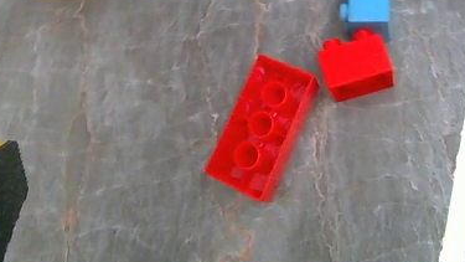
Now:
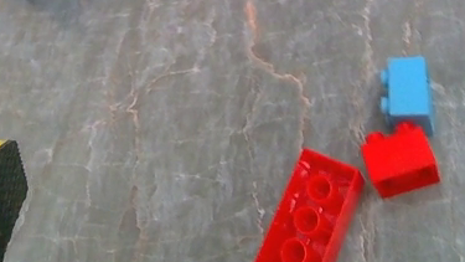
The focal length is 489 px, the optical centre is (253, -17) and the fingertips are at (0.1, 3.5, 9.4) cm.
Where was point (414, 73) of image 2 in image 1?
out of view
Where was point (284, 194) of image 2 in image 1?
[238, 99]
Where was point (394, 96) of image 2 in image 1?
[354, 3]
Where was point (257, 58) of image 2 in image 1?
out of view
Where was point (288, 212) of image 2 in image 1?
[242, 117]
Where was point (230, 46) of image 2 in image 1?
out of view
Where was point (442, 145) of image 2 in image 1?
[397, 51]
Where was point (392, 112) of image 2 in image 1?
[351, 19]
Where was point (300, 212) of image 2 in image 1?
[254, 117]
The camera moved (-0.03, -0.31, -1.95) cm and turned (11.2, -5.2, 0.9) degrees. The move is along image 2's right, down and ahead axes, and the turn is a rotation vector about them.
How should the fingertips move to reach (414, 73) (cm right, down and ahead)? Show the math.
In image 1: out of view, so can't triangulate
Estimated depth ≈ 25.2 cm
Right of the camera = (x - centre x) · depth / focal length = (414 - 253) · 25.2 / 489 = 8.3 cm
Down from the camera = (y - centre y) · depth / focal length = (73 - (-17)) · 25.2 / 489 = 4.6 cm
From the fingertips = (right, down, depth) - fingertips = (8.3, 4.6, 25.2) - (0.1, 3.5, 9.4) = (8.2, 1.1, 15.8) cm
Between the fingers? no
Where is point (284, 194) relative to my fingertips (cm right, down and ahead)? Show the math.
In image 1: (238, 99)
Lens distortion: small, but the point shifts too little to triangulate reliably
Estimated depth ≈ 24.6 cm
Right of the camera = (x - centre x) · depth / focal length = (284 - 253) · 24.6 / 489 = 1.6 cm
Down from the camera = (y - centre y) · depth / focal length = (194 - (-17)) · 24.6 / 489 = 10.6 cm
From the fingertips = (right, down, depth) - fingertips = (1.6, 10.6, 24.6) - (0.1, 3.5, 9.4) = (1.5, 7.1, 15.2) cm
Between the fingers? no
